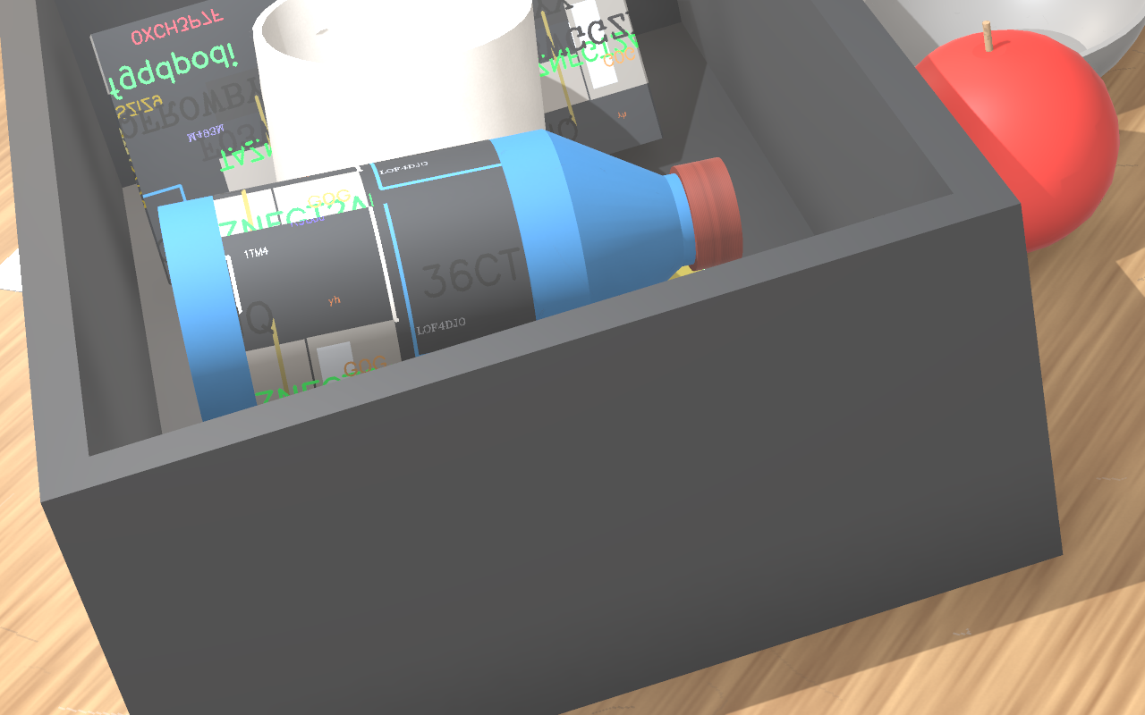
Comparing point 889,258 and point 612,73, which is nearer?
point 889,258

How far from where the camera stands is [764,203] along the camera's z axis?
0.889 m

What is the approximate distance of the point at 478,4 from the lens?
0.841m

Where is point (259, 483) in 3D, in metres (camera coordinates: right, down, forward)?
(-0.079, 0.032, 0.637)

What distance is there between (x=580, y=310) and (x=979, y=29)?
36.1 cm

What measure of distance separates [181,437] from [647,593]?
0.449 ft

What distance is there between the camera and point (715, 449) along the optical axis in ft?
2.180

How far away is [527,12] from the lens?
79.7 centimetres

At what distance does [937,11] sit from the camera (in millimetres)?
953

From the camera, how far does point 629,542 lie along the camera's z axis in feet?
2.213

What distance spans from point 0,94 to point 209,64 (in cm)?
23.8

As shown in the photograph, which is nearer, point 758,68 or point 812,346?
point 812,346

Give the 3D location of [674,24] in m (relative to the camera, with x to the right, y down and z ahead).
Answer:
(0.041, -0.134, 1.010)

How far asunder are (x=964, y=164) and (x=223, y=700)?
0.244 m

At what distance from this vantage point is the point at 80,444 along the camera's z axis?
643 millimetres

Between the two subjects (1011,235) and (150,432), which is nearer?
(1011,235)

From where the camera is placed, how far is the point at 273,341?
657mm
